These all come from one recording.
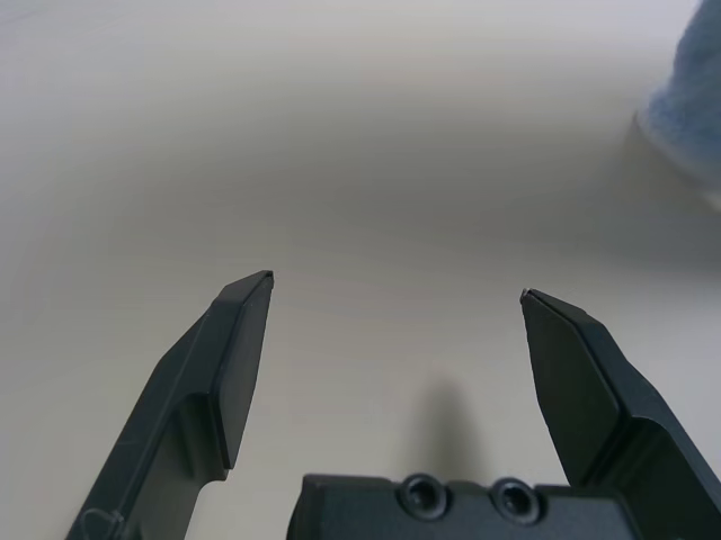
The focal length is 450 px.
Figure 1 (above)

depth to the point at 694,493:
69 mm.
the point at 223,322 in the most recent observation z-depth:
94 mm.
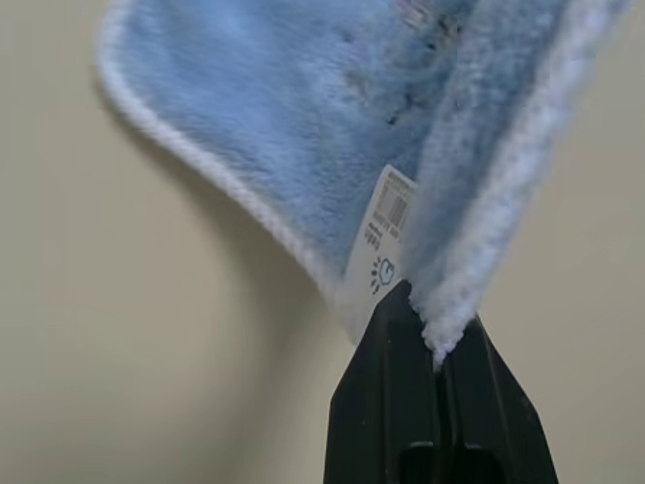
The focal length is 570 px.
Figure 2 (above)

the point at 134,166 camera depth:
225 mm.
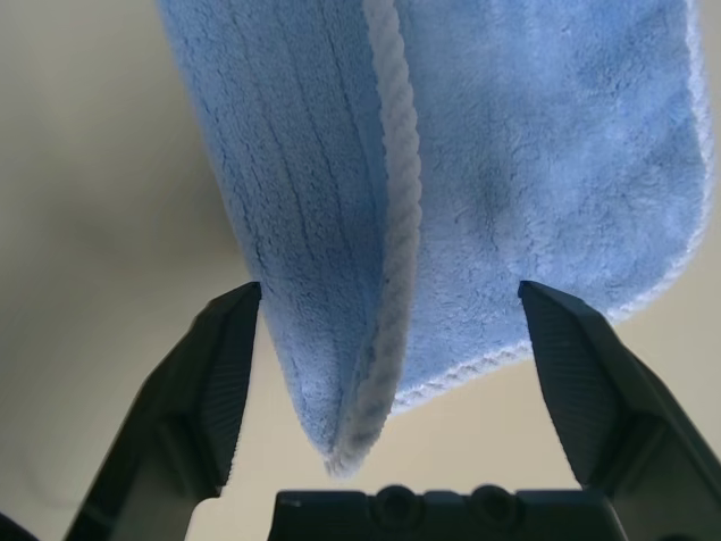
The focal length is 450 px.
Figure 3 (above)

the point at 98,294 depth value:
149 mm.
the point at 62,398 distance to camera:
154 mm.
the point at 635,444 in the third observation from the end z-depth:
79 mm.
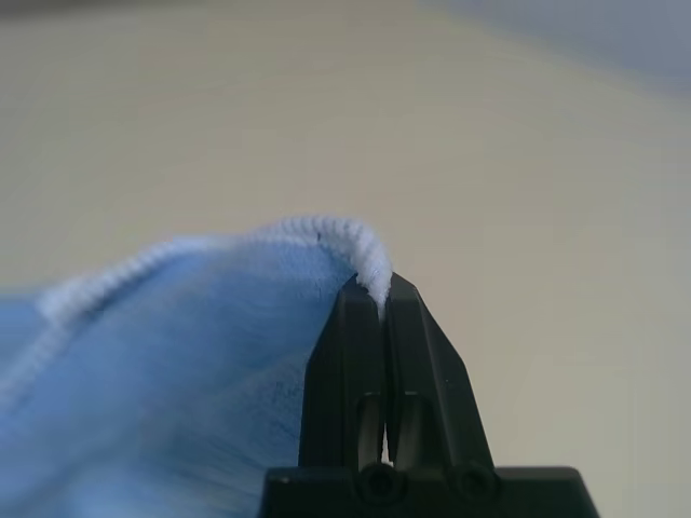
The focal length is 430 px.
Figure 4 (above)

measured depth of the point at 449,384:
85 mm.
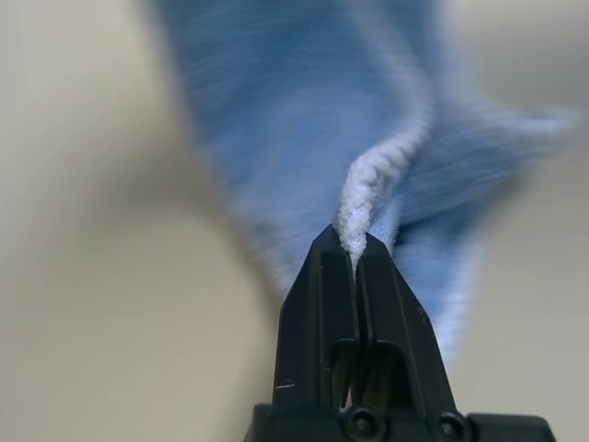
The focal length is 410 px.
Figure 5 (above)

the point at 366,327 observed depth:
84 mm.
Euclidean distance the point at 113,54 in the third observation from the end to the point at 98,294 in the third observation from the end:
77 mm.
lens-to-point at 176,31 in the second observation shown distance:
209 mm.
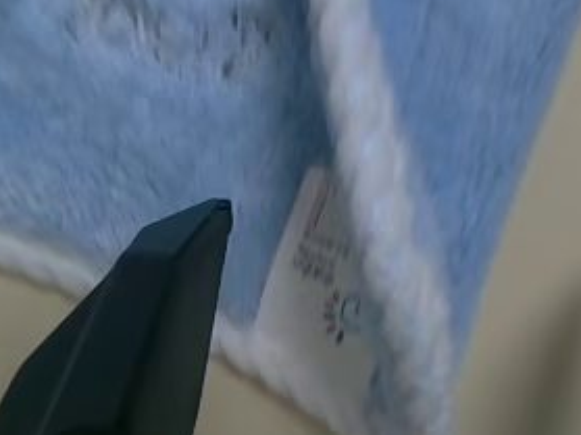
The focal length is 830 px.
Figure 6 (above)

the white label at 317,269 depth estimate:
146 mm.
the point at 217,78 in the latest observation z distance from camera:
142 mm.
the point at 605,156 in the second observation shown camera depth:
209 mm.
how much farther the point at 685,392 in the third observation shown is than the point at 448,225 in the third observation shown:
53 mm.
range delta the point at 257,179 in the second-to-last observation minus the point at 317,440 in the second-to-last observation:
130 mm.
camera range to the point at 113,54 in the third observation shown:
132 mm.
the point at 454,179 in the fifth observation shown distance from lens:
169 mm.
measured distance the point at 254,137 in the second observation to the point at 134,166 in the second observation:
51 mm.
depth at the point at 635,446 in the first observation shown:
79 mm.
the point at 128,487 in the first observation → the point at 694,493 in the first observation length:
84 mm.
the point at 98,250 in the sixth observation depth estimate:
153 mm.
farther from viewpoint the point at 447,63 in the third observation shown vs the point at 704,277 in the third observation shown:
The point at 704,277 in the third observation shown.
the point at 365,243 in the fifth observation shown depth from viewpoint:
111 mm.
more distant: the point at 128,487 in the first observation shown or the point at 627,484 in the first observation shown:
The point at 627,484 in the first observation shown.
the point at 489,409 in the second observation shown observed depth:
84 mm.
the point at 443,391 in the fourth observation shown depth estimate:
83 mm.
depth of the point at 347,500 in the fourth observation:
61 mm.
